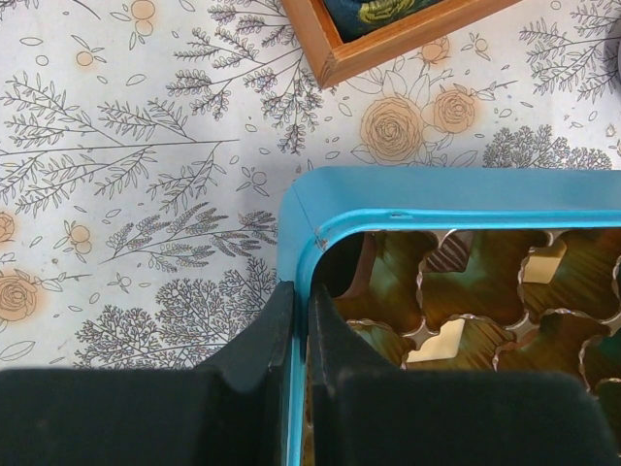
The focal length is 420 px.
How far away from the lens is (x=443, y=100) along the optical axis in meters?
0.253

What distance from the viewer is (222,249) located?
24.2 centimetres

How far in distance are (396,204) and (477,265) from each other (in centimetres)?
7.4

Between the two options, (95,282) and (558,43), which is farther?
(558,43)

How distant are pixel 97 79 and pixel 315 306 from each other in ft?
0.646

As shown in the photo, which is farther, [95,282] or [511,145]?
[511,145]

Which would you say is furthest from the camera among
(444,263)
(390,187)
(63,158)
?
(63,158)

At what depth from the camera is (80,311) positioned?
0.235 m

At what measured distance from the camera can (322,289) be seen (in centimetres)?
12.9

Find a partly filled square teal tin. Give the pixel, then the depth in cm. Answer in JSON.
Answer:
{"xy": [477, 199], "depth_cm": 14.4}

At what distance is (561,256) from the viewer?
7.52 inches

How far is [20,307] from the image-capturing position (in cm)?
23.1

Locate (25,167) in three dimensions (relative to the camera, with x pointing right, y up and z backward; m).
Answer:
(-0.157, 0.036, -0.228)

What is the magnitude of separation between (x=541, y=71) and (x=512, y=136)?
4.5 centimetres

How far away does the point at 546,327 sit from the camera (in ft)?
0.654

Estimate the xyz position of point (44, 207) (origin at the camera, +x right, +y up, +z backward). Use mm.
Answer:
(-148, 14, -230)

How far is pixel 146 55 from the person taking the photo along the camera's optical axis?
0.232m

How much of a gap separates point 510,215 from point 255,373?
10.0cm
